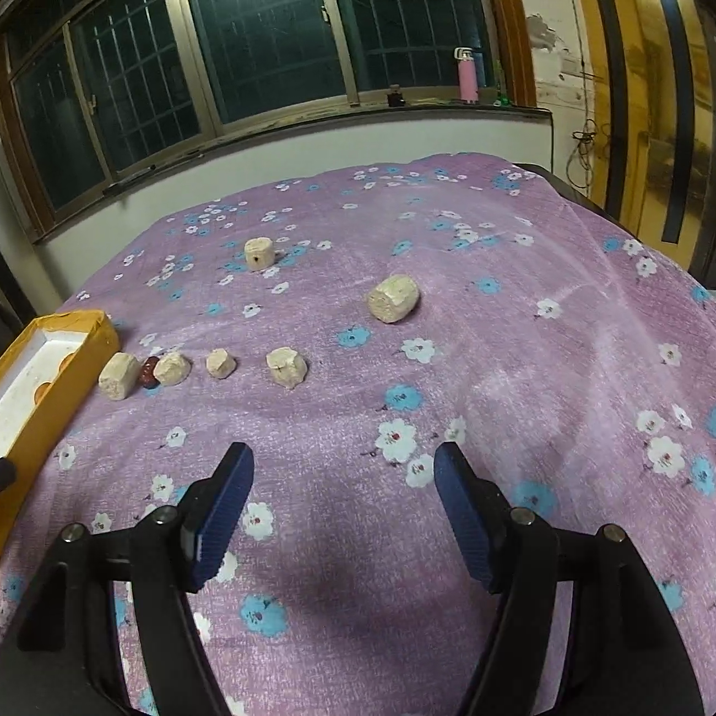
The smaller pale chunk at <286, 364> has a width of 2.3 centimetres.
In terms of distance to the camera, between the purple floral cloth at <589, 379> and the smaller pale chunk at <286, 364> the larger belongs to the smaller pale chunk.
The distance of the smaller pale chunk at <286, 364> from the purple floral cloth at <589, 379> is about 18.5 centimetres.
